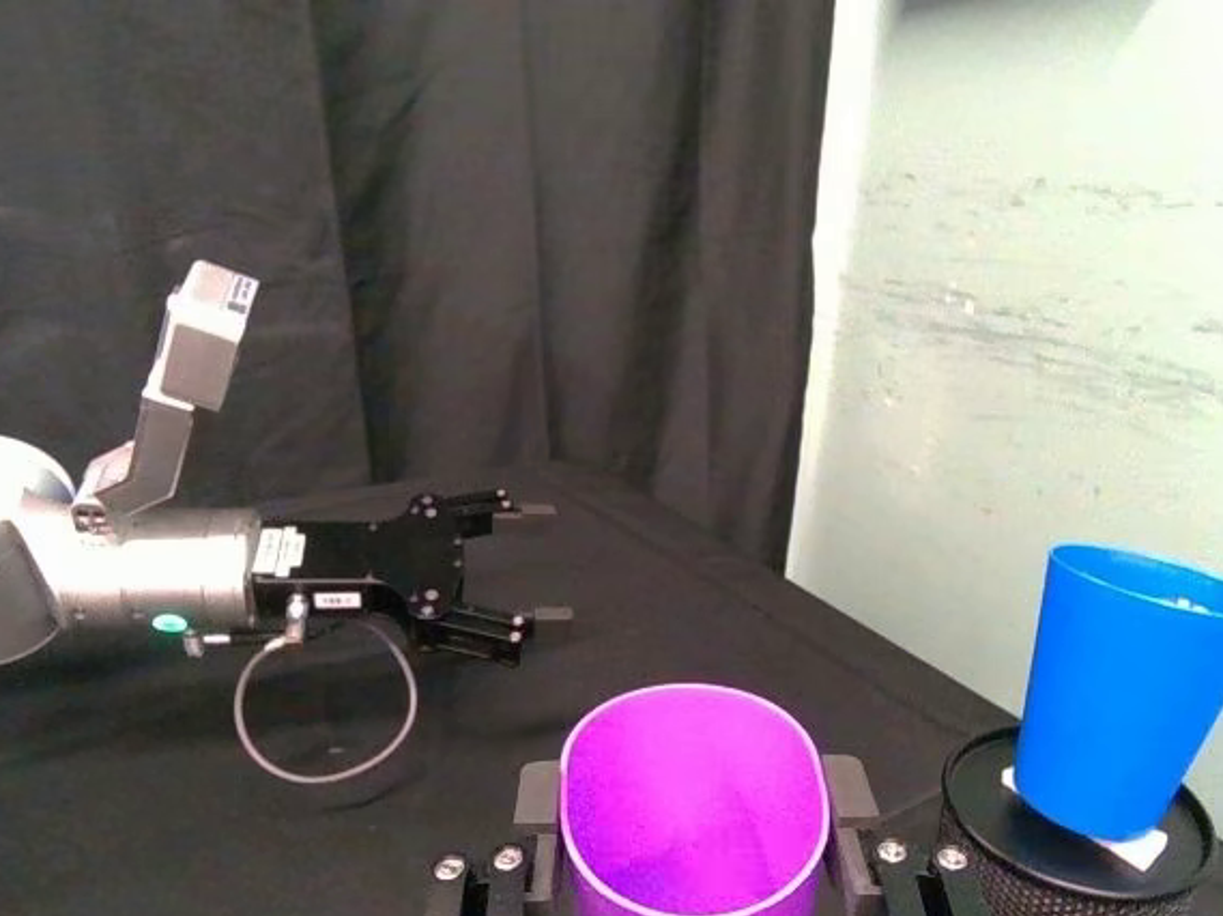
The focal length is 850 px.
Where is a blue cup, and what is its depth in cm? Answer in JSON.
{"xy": [1148, 639], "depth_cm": 24.0}
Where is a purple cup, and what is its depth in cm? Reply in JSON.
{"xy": [695, 807], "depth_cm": 17.2}
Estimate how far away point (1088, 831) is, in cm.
26.5
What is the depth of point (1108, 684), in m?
0.250
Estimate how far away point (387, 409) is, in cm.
84.5
